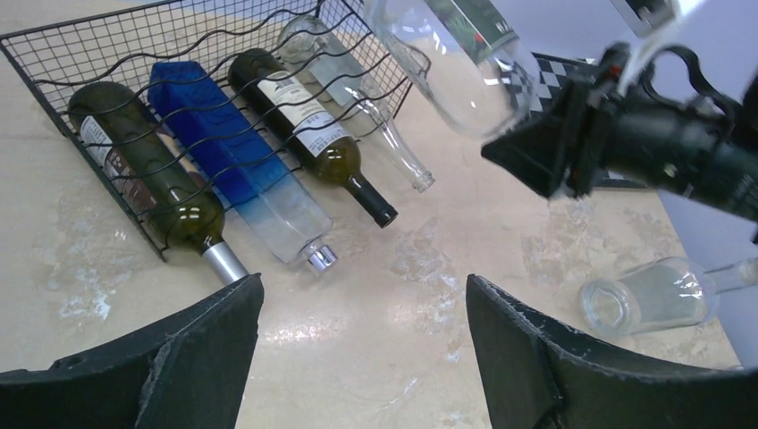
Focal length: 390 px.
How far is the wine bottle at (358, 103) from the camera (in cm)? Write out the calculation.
Actual span ≈ 29.3 cm
Edges: (286, 25), (432, 182)
Apparent span = √((432 - 286)² + (182 - 25)²) = 214 px
Depth = focal length × actual span / apparent span = 390 × 29.3 / 214 = 53.4 cm
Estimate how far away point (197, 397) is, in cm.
9.1
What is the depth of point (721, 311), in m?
0.70
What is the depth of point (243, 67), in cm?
49.5
